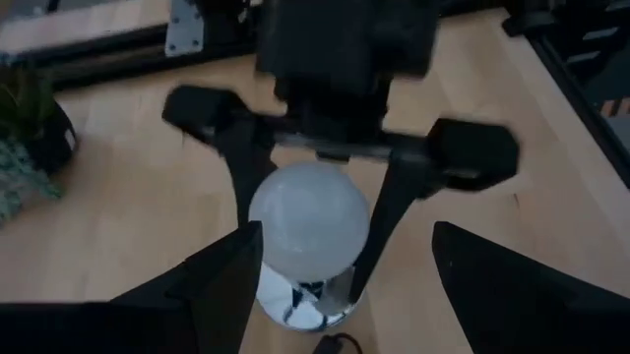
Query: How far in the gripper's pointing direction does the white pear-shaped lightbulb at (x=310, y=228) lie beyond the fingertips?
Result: 2.5 centimeters
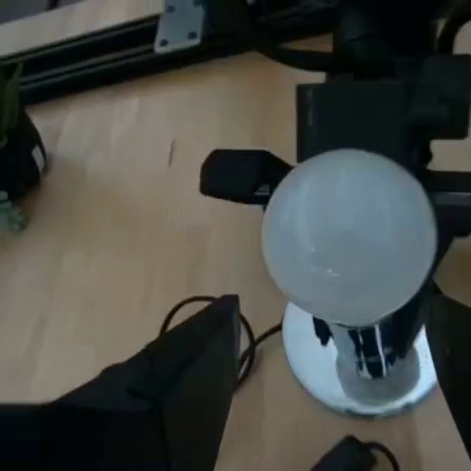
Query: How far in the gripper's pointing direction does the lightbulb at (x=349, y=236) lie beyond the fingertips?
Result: 2.5 centimeters
